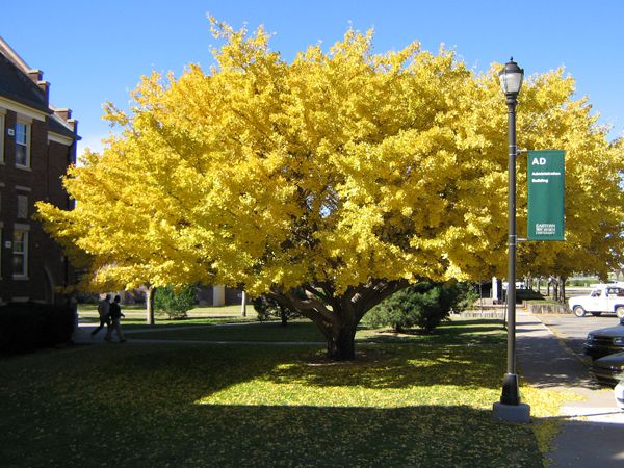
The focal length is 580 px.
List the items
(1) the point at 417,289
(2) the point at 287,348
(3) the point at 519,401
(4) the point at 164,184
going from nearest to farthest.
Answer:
(3) the point at 519,401, (4) the point at 164,184, (2) the point at 287,348, (1) the point at 417,289

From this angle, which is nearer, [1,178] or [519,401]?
[519,401]

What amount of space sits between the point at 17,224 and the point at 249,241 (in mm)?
14094

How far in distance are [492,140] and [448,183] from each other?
1.27 m

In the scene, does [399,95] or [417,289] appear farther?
[417,289]

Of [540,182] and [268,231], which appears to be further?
[268,231]

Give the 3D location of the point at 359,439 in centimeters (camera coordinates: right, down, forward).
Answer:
(64, 279, 789)

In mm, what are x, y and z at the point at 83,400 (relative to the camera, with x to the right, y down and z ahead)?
(-4283, 3132, 10883)

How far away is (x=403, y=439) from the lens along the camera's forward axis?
7.87m

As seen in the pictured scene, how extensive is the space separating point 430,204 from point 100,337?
1616cm

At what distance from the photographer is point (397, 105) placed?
1202 centimetres

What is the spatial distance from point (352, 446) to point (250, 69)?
27.9 ft

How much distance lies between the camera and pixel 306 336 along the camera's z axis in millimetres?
23375

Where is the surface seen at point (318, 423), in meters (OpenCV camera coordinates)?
(0.10, 2.89, 8.84)

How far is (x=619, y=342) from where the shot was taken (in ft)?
44.6

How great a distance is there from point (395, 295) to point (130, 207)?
47.4 feet

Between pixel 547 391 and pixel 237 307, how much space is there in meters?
42.5

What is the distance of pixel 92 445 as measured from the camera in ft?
25.5

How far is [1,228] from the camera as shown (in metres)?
20.7

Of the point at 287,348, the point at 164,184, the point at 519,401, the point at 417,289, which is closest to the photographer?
the point at 519,401

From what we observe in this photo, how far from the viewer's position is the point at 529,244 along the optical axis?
12.6 meters

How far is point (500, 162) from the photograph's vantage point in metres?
12.2

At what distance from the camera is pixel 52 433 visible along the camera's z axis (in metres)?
8.50
